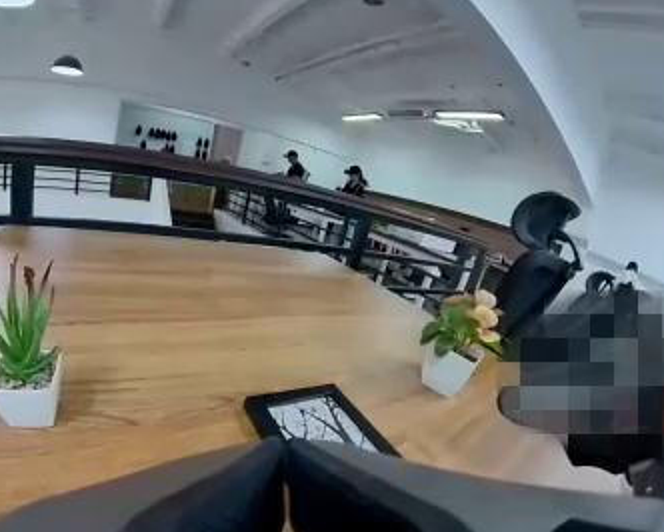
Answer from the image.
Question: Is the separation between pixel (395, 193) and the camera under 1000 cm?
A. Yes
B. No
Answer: A

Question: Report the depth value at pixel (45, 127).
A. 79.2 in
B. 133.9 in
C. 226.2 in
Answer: B

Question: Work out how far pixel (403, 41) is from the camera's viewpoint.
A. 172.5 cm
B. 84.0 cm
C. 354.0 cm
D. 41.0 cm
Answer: C

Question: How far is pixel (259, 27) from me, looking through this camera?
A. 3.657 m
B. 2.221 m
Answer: A

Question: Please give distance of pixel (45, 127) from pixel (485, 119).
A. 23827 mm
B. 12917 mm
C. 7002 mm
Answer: C

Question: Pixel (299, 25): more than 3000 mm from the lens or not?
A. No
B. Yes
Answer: B

